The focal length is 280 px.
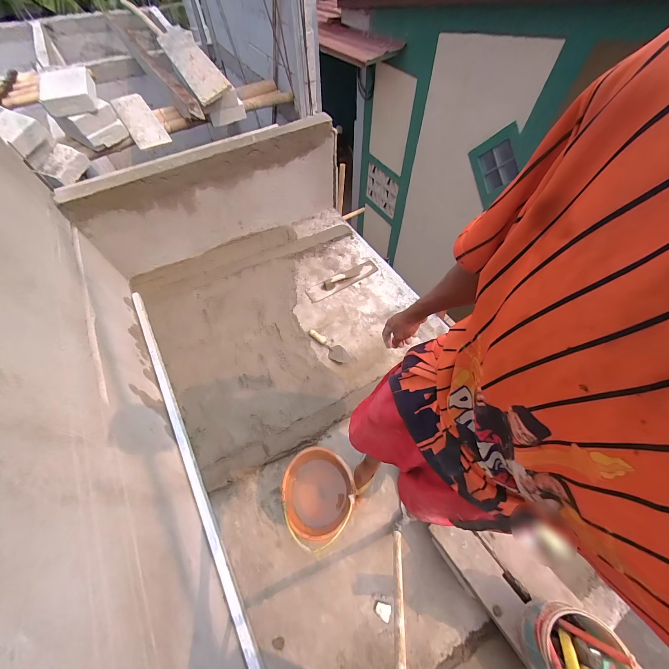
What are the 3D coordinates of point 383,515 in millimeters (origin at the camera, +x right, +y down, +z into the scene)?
(195, 720, 1116)

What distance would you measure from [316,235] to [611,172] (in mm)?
1899

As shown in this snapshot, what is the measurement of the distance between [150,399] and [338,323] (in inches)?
36.78

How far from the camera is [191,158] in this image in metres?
1.732

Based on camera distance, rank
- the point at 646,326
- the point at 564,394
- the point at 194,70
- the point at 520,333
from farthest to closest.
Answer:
the point at 194,70, the point at 520,333, the point at 564,394, the point at 646,326

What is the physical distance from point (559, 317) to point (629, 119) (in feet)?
0.363

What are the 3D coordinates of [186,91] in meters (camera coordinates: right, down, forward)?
(-0.780, -1.279, 1.483)

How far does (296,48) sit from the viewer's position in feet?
4.407

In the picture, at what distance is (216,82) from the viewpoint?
1.471 meters

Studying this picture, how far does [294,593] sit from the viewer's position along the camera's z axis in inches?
39.82

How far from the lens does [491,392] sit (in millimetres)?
276

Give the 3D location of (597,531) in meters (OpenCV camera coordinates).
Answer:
(0.198, 0.148, 0.211)

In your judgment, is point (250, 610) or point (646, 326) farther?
point (250, 610)

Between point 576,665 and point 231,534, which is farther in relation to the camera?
point 231,534

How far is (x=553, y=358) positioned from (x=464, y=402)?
19.4 centimetres

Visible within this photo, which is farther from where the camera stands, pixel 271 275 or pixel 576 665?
pixel 271 275

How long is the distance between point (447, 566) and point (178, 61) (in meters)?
2.548

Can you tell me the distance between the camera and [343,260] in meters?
1.871

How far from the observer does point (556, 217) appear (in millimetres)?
199

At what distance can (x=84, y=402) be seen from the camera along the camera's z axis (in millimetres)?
805

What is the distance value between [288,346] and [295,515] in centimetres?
73.1

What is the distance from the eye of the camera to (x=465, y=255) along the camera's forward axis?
1.109 ft

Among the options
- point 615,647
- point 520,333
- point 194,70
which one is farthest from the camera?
point 194,70
